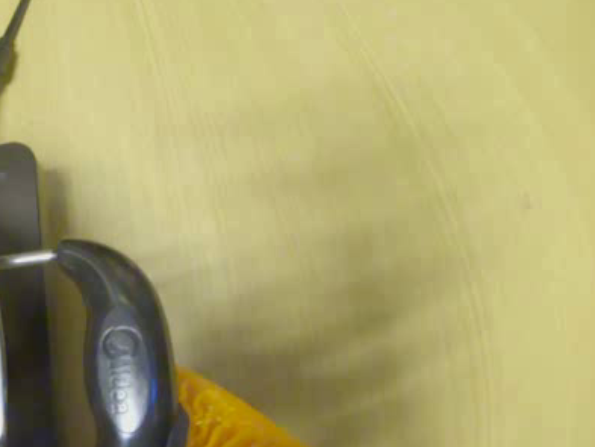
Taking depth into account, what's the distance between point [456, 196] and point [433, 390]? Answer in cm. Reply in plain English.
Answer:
The distance of point [456, 196] from point [433, 390] is about 11.9 cm.
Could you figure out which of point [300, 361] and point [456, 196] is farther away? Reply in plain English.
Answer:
Ranking point [300, 361] and point [456, 196] by depth, the farther comes out as point [456, 196].
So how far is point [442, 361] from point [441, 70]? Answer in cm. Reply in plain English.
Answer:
Between point [442, 361] and point [441, 70], the distance is 20.3 cm.
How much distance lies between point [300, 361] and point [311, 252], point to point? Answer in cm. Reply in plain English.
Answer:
A straight line from point [300, 361] to point [311, 252] would be 6.2 cm long.
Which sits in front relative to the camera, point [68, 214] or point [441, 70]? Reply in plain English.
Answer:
Of point [68, 214] and point [441, 70], the camera is closer to point [68, 214].
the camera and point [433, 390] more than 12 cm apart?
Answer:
Yep.
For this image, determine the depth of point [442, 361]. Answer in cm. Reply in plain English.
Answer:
Relative to the camera, point [442, 361] sits at a depth of 24.7 cm.
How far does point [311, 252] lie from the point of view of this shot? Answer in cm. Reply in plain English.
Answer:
Seen from the camera, point [311, 252] lies at a depth of 25.4 cm.
